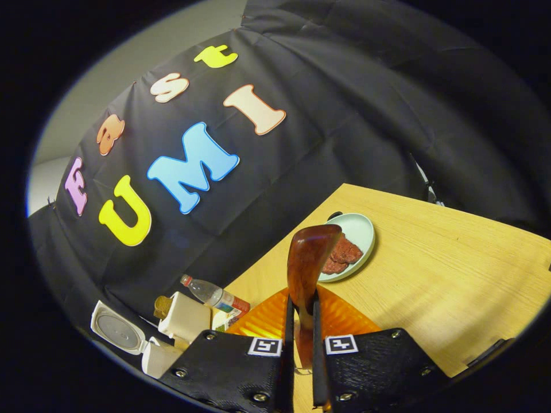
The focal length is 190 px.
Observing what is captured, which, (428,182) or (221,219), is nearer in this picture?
(428,182)

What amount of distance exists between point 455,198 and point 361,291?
0.535 metres

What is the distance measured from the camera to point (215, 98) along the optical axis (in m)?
0.666

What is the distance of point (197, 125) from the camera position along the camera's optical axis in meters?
0.679

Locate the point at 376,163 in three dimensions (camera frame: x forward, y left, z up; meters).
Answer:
(0.644, -0.402, 0.203)

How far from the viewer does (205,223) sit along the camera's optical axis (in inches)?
29.31

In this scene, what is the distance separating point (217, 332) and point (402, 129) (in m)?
0.744

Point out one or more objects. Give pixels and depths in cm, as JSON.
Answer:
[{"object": "counter", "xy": [449, 269], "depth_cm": 14.7}, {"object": "wooden spoon", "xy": [308, 269], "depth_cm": 9.6}]

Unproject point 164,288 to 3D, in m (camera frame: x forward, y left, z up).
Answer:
(0.784, 0.633, -0.495)

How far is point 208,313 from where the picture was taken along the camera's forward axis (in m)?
0.555

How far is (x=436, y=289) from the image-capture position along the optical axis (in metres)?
0.145

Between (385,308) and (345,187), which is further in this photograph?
(345,187)

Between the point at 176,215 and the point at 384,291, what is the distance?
798mm

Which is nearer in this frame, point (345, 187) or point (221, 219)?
point (345, 187)

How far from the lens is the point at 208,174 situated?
71.4 centimetres

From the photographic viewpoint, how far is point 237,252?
773 millimetres

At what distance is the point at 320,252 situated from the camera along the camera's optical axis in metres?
0.093

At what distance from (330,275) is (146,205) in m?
0.825
